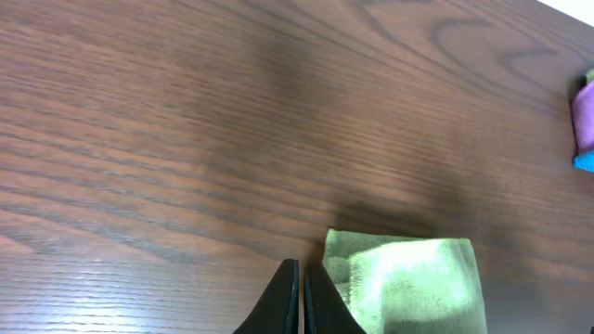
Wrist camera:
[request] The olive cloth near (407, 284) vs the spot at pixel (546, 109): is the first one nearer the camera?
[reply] yes
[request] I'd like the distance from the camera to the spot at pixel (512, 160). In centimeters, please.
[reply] 33.7 cm or so.
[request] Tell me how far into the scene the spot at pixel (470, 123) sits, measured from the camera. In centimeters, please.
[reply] Somewhere near 32.2 cm.
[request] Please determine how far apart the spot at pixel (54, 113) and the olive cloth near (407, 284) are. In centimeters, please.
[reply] They're about 26.1 cm apart.
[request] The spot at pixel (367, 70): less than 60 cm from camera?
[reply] yes
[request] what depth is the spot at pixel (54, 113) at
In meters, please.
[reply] Its depth is about 0.195 m.
